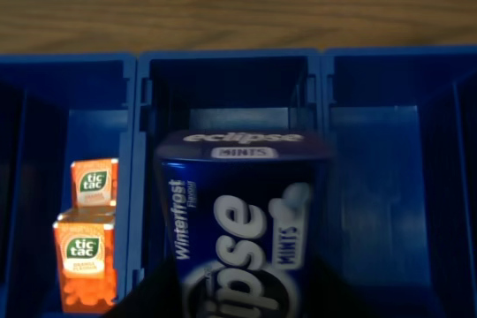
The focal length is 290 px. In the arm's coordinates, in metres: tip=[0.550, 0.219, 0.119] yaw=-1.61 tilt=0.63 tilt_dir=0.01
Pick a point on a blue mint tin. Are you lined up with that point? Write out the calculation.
Blue mint tin: at (245, 220)
Spot straight below the gripper: (251, 250)
Offset right in the picture ≈ 0.000 m
Offset up in the picture ≈ 0.013 m
Picture right, in the arm's axes = (cos(yaw), sin(yaw)) = (cos(-1.61), sin(-1.61)) = (-0.039, -0.999)
Picture up, in the arm's axes = (-sin(yaw), cos(yaw)) = (0.999, -0.039)
Move = offset right * picture right + offset up * picture up = 0.000 * (-0.039, -0.999) + 0.013 * (0.999, -0.039) = (0.013, -0.001) m
New position = tip + move = (0.550, 0.219) + (0.013, -0.001) = (0.563, 0.218) m
Distance to move = sqrt(0.013^2 + (-0.001)^2) = 0.013 m
Lined up (within 0.02 m)? 0.013 < 0.02, so yes
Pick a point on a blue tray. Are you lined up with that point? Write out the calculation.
Blue tray: at (318, 61)
Spot straight below the gripper: (251, 250)
Offset right in the picture ≈ 0.031 m
Offset up in the picture ≈ 0.091 m
Picture right, in the arm's axes = (cos(yaw), sin(yaw)) = (cos(-1.61), sin(-1.61)) = (-0.039, -0.999)
Picture up, in the arm's axes = (-sin(yaw), cos(yaw)) = (0.999, -0.039)
Move = offset right * picture right + offset up * picture up = 0.031 * (-0.039, -0.999) + 0.091 * (0.999, -0.039) = (0.090, -0.035) m
New position = tip + move = (0.550, 0.219) + (0.090, -0.035) = (0.640, 0.184) m
Distance to move = sqrt(0.090^2 + (-0.035)^2) = 0.097 m
Lined up (within 0.02 m)? 0.097 >= 0.02, so no
